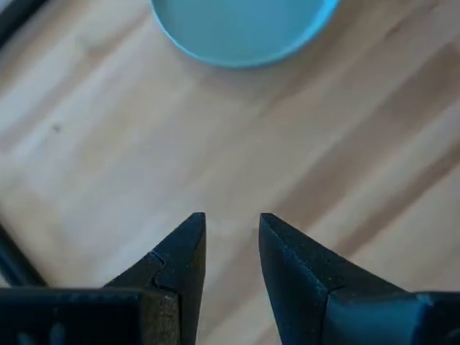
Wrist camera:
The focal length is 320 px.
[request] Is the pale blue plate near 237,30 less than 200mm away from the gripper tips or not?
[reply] No
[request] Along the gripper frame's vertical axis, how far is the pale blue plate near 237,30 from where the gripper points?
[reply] Up by 82mm
